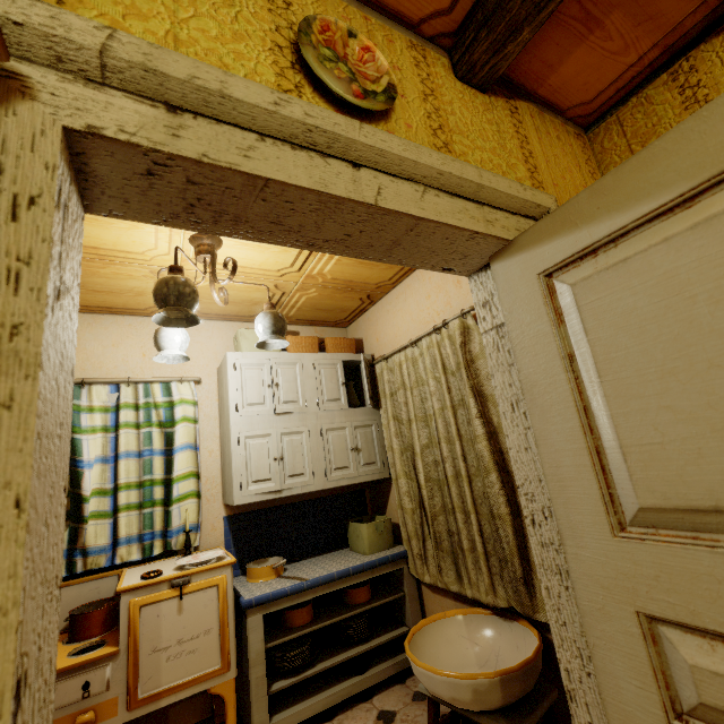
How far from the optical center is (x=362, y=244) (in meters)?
1.01

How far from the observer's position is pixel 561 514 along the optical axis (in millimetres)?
965

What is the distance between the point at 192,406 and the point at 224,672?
5.70 feet

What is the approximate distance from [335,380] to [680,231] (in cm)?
258

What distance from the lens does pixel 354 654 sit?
2.47 metres

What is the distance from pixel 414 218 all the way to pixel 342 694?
114 inches

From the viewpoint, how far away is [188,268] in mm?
2428

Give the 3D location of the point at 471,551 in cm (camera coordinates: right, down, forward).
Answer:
(68, 118, 226)

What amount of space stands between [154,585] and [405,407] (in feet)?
6.24

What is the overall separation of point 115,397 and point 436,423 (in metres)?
2.37

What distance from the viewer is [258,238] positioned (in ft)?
3.01

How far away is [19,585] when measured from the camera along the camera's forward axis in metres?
0.41

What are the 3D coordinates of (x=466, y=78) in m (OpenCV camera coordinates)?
(0.38, -1.02, 1.30)

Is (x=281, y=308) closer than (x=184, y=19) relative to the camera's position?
No

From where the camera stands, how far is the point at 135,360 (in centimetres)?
288

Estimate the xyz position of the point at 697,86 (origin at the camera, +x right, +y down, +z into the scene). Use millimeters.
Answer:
(1289, -1058, 1391)

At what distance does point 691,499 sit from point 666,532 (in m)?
0.11

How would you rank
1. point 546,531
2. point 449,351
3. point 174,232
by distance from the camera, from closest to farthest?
point 546,531 < point 174,232 < point 449,351

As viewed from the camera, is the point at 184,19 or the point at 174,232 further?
the point at 174,232

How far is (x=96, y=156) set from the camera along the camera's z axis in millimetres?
633

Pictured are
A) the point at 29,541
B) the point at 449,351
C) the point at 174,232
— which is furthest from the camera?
the point at 449,351

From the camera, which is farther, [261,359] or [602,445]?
[261,359]

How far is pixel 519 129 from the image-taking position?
1.42 metres
